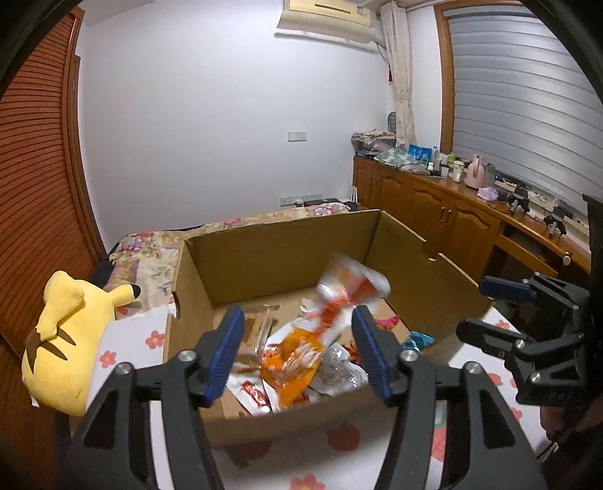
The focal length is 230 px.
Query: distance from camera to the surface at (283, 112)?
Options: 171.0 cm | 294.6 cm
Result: 171.0 cm
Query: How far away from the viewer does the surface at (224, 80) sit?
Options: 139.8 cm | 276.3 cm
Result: 139.8 cm
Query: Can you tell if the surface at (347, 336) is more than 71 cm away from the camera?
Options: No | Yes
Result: No
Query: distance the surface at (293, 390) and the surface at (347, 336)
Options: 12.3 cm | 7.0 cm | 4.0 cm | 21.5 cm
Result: 12.3 cm
